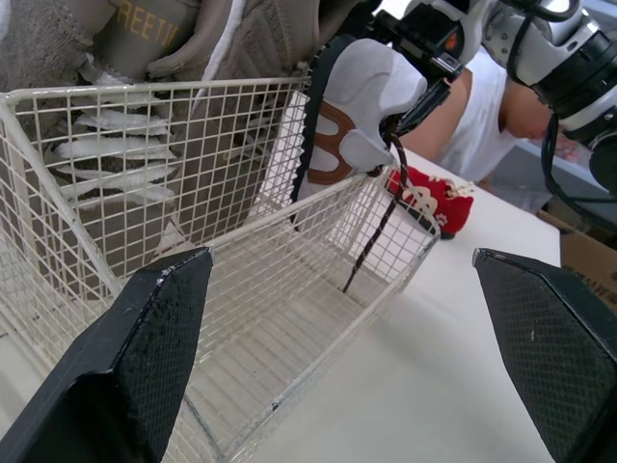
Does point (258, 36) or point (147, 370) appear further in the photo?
point (258, 36)

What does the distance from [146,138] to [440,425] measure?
0.968 ft

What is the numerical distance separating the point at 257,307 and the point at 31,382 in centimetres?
16.5

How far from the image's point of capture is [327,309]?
0.359m

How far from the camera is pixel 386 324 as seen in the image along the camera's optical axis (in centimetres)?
36.8

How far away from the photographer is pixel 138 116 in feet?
0.612

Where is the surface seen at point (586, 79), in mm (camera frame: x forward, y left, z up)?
(291, -214, 116)

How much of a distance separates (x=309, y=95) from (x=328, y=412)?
0.735 feet

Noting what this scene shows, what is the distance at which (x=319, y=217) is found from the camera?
279mm

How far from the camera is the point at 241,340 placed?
0.303 metres

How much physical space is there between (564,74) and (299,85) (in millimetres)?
211

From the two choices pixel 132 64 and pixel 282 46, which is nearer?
pixel 132 64

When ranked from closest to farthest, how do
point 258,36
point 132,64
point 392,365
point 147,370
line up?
point 147,370 → point 132,64 → point 258,36 → point 392,365

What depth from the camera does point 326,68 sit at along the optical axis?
238mm

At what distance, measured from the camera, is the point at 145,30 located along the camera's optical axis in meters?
0.165

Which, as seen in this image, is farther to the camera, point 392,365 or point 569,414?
point 392,365

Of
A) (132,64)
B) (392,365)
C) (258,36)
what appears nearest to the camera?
(132,64)

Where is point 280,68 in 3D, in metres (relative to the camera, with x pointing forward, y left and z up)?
(0.252, 0.020, 0.107)

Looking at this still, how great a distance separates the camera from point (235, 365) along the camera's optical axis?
0.930 feet

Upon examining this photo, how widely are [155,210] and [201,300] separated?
16.1 centimetres

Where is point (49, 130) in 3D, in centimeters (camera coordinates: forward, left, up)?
(16.6, 11.5, 4.4)

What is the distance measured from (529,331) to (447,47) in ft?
0.811

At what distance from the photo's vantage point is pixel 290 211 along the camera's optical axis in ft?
0.696
